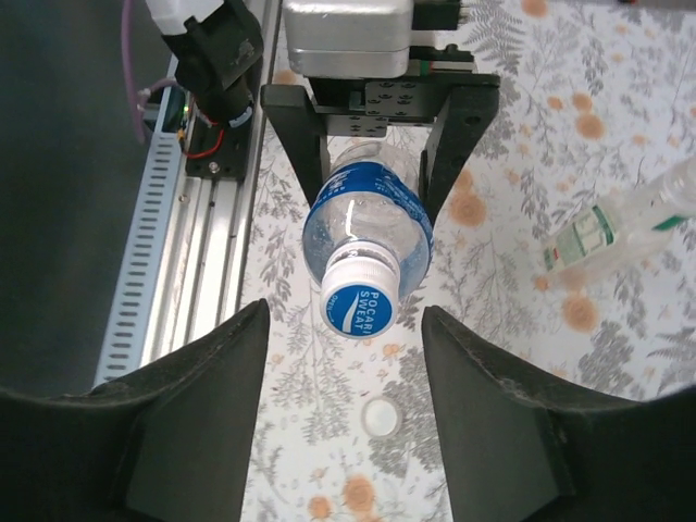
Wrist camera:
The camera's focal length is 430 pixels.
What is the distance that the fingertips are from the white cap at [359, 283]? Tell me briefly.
Around 0.5 inches to the white cap at [359, 283].
